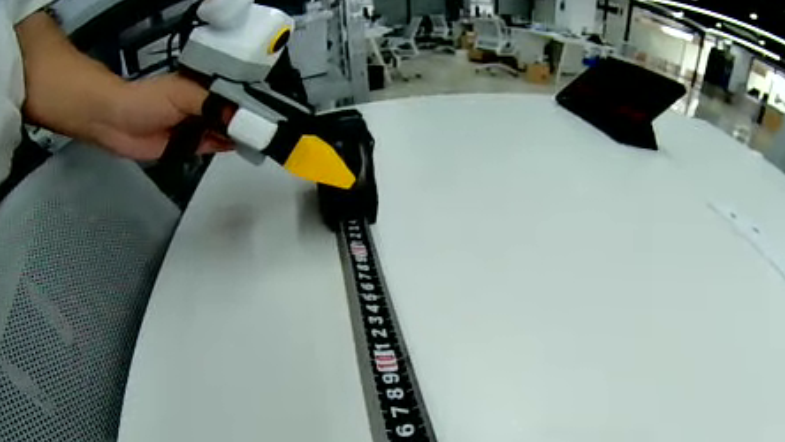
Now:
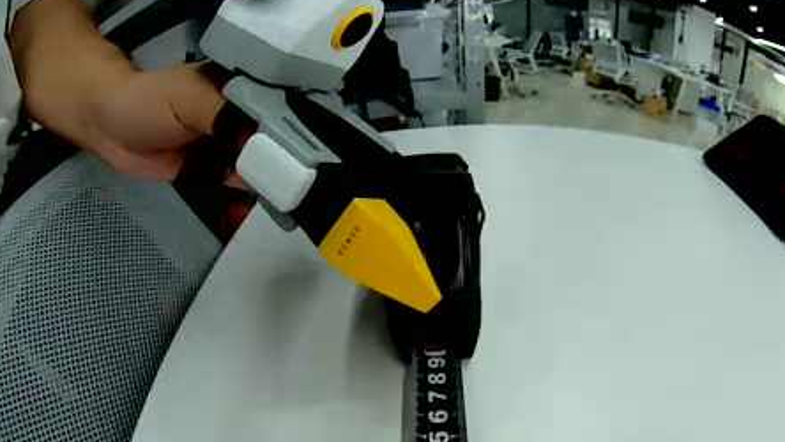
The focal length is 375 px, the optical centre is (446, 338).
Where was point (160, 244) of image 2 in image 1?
[136, 212]
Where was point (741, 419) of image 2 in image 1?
[578, 232]
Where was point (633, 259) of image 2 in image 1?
[489, 163]
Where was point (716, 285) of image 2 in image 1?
[555, 170]
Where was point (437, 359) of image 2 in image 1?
[354, 227]
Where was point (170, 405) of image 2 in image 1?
[172, 303]
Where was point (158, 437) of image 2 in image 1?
[166, 323]
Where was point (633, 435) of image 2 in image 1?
[495, 243]
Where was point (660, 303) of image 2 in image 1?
[509, 182]
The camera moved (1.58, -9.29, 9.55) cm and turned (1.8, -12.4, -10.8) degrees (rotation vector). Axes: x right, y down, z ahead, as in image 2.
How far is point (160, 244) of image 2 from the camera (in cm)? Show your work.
In image 1: (136, 212)
Lens distortion: too large to triangulate
Depth ≈ 23.9 cm
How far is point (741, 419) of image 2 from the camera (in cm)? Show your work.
In image 1: (578, 232)
Lens distortion: too large to triangulate
Depth ≈ 15.1 cm
